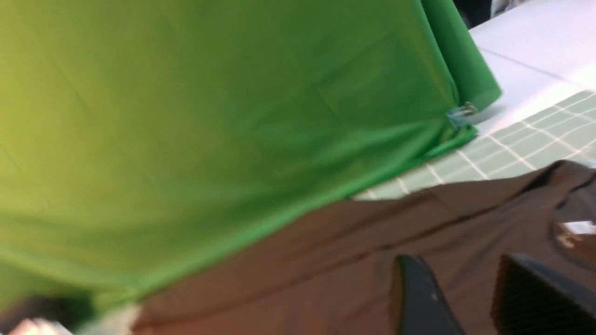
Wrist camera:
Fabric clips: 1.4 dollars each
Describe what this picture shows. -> A tilted view shows a dark brown cloth-like item lying on a pale surface with a grid of lines, with a bright green sheet behind it and blurry dark gripper fingers at the bottom edge.
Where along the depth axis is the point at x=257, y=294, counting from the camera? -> I'd estimate 0.58 m.
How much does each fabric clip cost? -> Each fabric clip costs 1.4 dollars.
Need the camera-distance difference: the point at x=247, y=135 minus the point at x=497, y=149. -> Something like 0.11 m.
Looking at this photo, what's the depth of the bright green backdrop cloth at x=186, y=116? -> Approximately 0.63 m.
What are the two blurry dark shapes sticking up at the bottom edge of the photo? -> Probably the gripper's fingers
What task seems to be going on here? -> Possibly handling or folding cloth
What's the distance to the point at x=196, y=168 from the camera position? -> Its depth is about 0.67 m.
